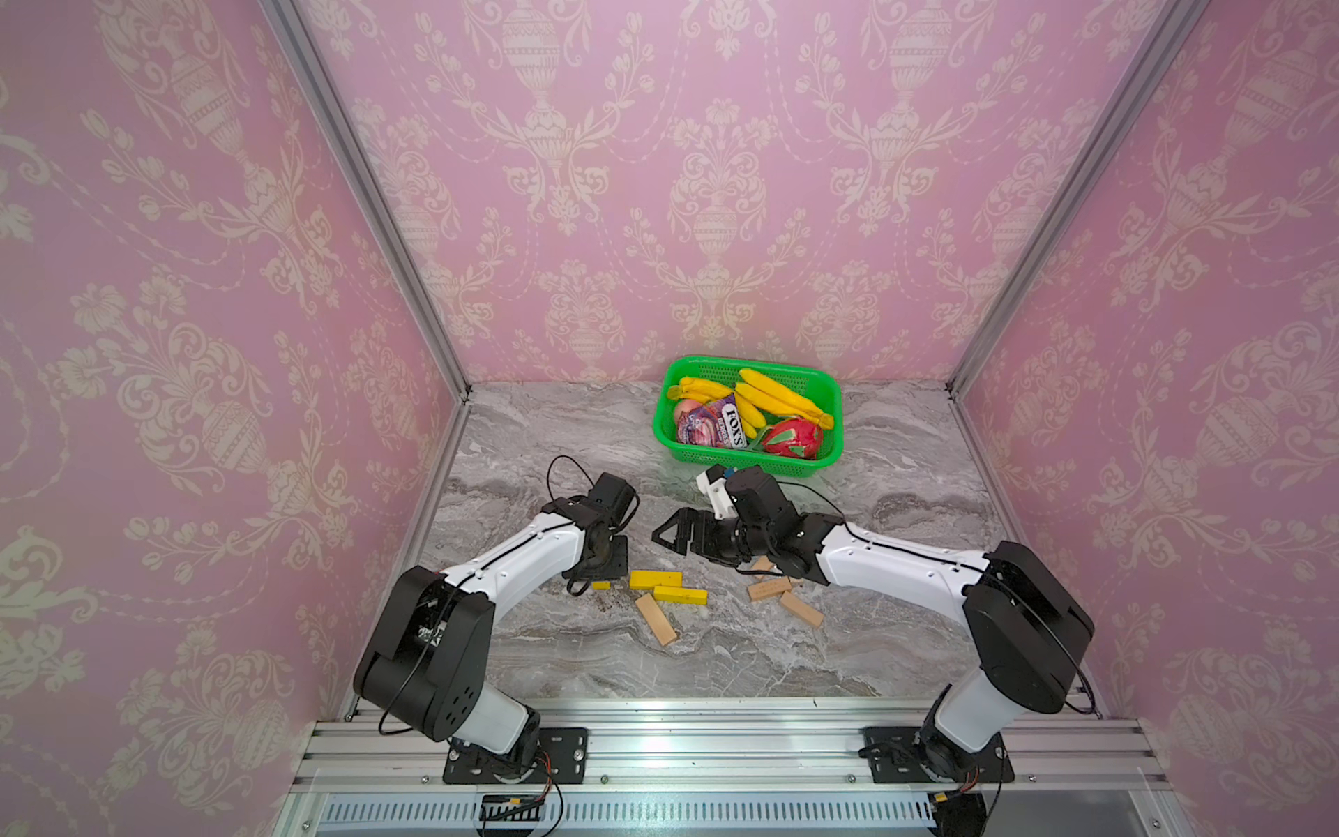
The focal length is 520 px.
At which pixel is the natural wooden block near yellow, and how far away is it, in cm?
(664, 634), 85.7 cm
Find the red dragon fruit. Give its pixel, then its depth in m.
(793, 437), 1.018 m
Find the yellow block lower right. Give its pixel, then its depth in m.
(674, 595), 0.884 m
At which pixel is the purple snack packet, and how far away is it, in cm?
(719, 423), 106.2 cm
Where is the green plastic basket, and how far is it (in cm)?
(758, 415), 109.8 cm
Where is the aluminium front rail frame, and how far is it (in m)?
(810, 766), 0.747 m
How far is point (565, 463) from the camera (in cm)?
109.5
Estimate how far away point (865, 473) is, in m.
1.077
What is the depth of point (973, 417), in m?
1.220
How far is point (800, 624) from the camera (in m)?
0.877
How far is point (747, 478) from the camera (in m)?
0.686
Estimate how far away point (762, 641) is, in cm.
86.2
